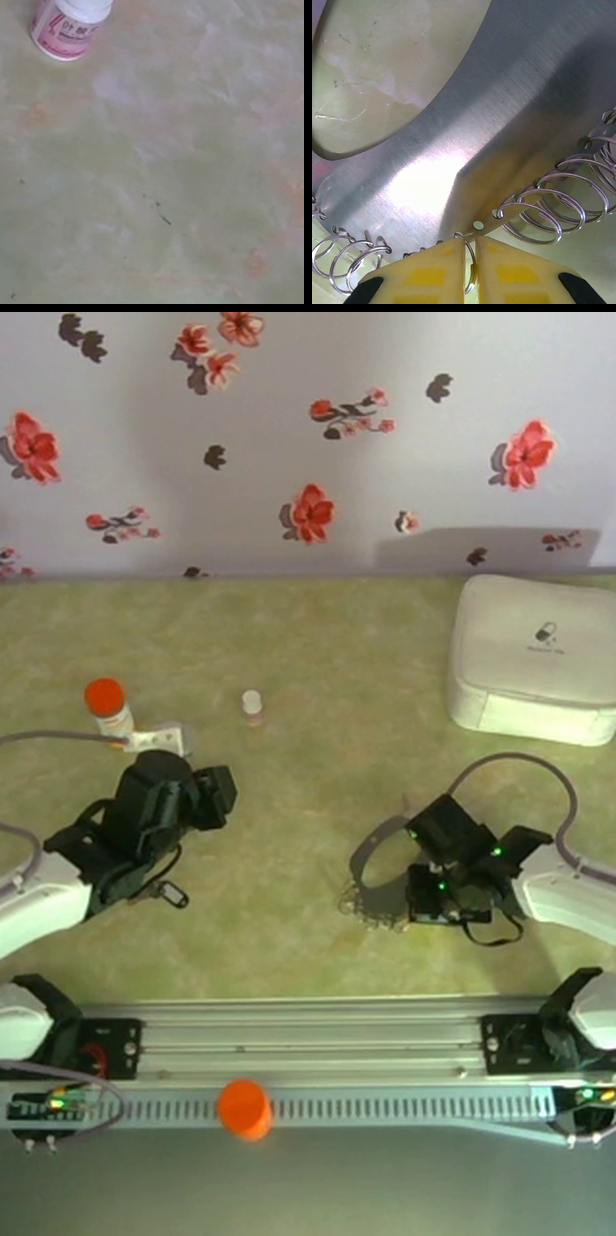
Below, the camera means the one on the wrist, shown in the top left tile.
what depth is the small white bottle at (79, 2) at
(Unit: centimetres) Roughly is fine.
The camera is 24 centimetres from the small white bottle at (79, 2).
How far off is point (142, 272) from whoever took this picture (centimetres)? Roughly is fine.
Its depth is about 24 centimetres.
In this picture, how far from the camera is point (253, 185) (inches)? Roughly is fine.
Around 12 inches.
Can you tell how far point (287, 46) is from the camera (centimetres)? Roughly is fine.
I'd estimate 36 centimetres.
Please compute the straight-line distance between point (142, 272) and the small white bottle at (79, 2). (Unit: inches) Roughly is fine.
5 inches
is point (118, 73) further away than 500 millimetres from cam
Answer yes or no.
No
